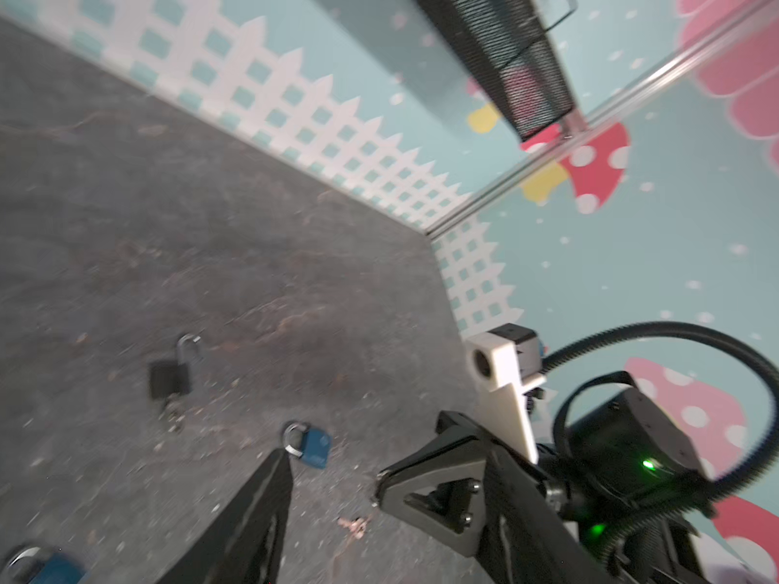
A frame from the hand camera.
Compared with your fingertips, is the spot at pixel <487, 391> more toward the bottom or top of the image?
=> Top
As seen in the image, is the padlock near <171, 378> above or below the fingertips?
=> Above
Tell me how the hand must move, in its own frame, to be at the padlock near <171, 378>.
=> 20.6 cm to the left, 13.3 cm down, 18.6 cm forward
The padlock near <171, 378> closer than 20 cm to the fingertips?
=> No
